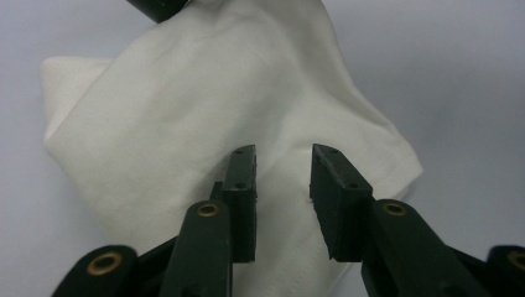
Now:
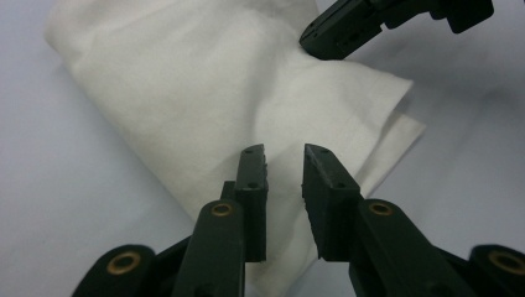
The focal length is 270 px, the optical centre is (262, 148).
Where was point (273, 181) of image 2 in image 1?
hidden
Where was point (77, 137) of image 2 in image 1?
[43, 206]
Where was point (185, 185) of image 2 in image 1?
hidden
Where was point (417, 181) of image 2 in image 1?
hidden
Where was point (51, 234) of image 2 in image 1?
out of view
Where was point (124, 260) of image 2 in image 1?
on the gripper
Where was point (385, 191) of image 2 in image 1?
hidden
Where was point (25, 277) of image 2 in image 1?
out of view
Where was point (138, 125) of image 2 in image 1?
[103, 200]
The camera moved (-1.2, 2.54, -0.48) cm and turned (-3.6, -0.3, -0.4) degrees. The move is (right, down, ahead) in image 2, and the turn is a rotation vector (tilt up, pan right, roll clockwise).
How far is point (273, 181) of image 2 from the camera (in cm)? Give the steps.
In image 1: hidden, so can't triangulate
Depth ≈ 11.1 cm
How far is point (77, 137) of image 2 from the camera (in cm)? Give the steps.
In image 1: (43, 206)
Lens distortion: small
With the camera's turn undone = (43, 206) rotated by (3.6, 0.3, 0.4) degrees = (47, 187)
Parallax in y = 187 − 137 = 50 px
Pixels from centre = 187 − 148 = 39 px
Depth = (focal length × move down − pixels from centre × move ahead) ÷ parallax = (270 × 2.54 − 39 × (-0.48)) ÷ 50 = (685.8 − (-18.72)) ÷ 50 = 704.52 ÷ 50 = 14.1 cm
